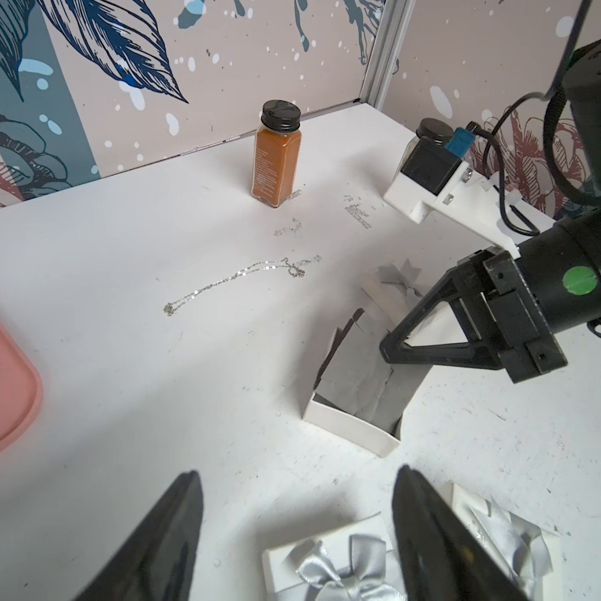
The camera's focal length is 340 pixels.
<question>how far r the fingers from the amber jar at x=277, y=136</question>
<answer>34.7 cm.</answer>
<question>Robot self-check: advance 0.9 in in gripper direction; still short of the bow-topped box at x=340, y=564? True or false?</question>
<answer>True.</answer>
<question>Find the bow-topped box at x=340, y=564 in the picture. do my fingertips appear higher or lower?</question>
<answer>Higher.</answer>
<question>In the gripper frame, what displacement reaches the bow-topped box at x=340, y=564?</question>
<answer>Right: 2.5 cm, then down: 12.5 cm, then forward: 4.3 cm.</answer>
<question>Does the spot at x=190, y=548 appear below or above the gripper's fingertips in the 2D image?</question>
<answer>Below.</answer>
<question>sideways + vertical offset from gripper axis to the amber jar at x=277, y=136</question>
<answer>Left: 2.1 cm, then up: 6.5 cm.</answer>
